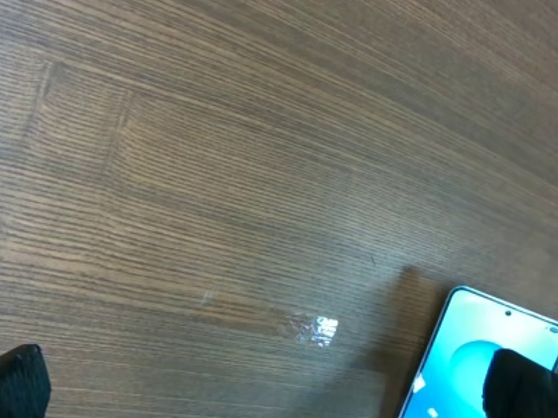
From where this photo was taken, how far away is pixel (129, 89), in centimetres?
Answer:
approx. 22 cm
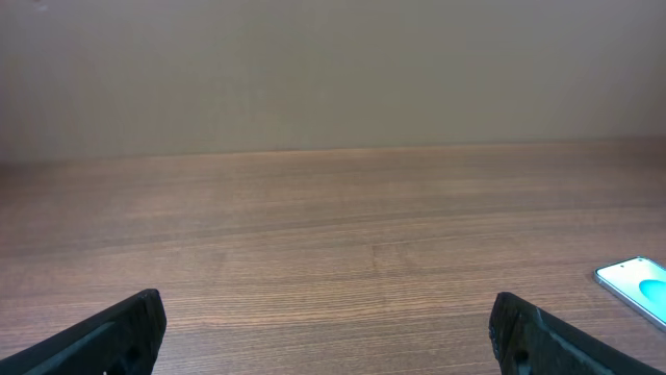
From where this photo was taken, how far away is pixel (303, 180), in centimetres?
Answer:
approx. 52 cm
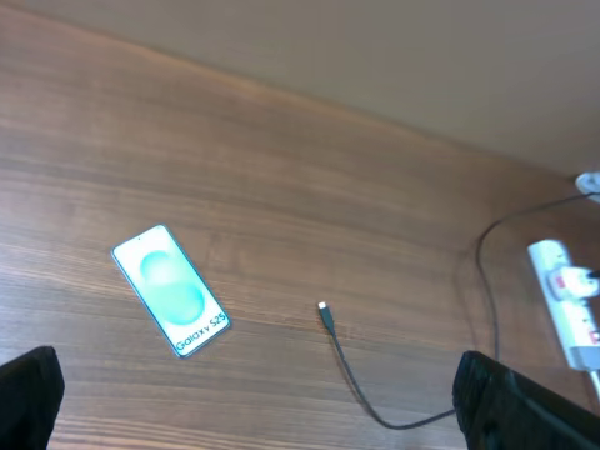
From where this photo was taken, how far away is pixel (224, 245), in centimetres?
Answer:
approx. 50 cm
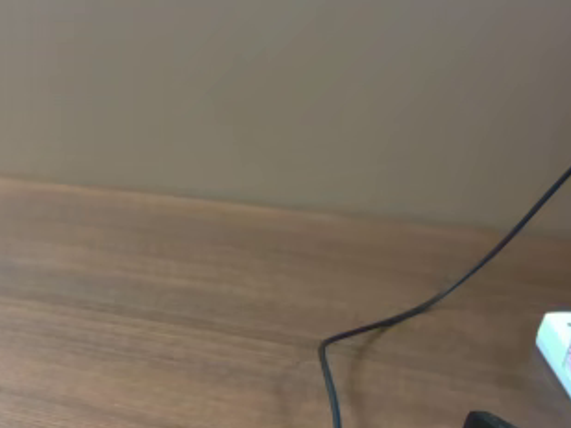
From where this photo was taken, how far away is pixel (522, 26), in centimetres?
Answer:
approx. 55 cm
